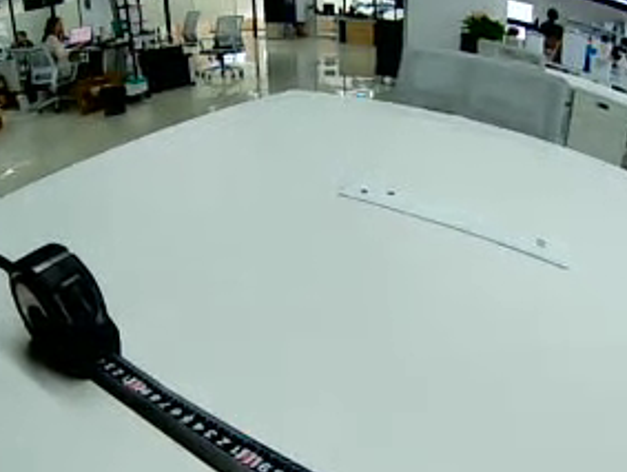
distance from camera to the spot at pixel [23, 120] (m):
4.626
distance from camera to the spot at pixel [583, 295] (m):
0.431
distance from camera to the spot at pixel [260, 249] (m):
0.470
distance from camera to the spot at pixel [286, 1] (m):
5.858
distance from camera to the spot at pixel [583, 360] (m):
0.345
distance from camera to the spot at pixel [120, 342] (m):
0.319
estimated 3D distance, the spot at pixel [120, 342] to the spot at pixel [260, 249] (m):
0.186
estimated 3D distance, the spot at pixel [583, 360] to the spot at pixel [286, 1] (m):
6.454
